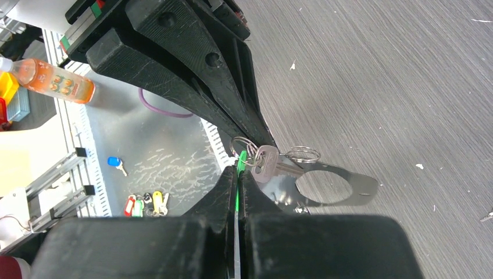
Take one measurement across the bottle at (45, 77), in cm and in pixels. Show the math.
True size: about 7.4 cm
Edge pixels: (41, 93), (50, 64)
Size in the image = sqrt((50 - 41)^2 + (93 - 64)^2) = 30 px
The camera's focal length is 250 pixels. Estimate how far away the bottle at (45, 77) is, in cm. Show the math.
Depth = focal length * true size / size in the image = 250 * 7.4 / 30 = 61.7 cm
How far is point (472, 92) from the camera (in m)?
0.376
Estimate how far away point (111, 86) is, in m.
0.704
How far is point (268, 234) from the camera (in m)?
0.033
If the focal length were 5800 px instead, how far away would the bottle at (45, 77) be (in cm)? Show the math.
Depth = focal length * true size / size in the image = 5800 * 7.4 / 30 = 1430.7 cm
